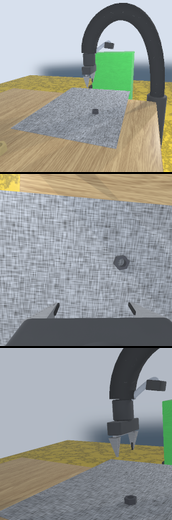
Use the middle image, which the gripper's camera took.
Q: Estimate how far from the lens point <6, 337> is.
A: 27.5 cm
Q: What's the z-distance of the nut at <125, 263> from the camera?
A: 24.9 cm
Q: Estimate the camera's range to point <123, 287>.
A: 26.5 cm
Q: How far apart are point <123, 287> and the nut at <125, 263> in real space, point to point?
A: 5.1 cm
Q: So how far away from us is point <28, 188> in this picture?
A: 23.2 cm
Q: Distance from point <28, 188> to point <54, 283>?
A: 18.1 cm
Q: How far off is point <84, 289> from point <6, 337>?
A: 19.6 cm
